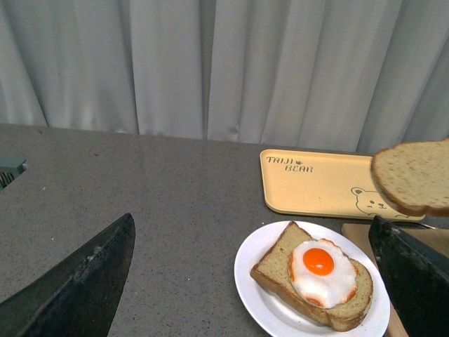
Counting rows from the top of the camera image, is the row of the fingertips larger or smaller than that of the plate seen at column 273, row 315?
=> The row number is smaller for the fingertips.
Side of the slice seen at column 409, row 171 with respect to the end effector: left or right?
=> To bring the tool in line with the slice seen at column 409, row 171, nudge it right.
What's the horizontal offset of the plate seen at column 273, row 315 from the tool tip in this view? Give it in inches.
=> The lateral offset of the plate seen at column 273, row 315 from the gripper fingertips is 1.9 inches to the right.
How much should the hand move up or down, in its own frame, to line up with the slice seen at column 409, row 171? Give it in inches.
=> For the arm to point straight at the slice seen at column 409, row 171, its up/down shift in the gripper frame is 3.7 inches down.
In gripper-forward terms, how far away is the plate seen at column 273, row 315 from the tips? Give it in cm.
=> The fingertips would draw level with the plate seen at column 273, row 315 after a forward move of 12.4 centimeters.
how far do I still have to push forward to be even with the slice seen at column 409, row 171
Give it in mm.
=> Only counting the approach direction, the slice seen at column 409, row 171 is forward of the fingertip plane by 201 millimeters.
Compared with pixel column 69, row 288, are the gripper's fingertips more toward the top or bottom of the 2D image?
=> The gripper's fingertips are closer to the top edge than pixel column 69, row 288.
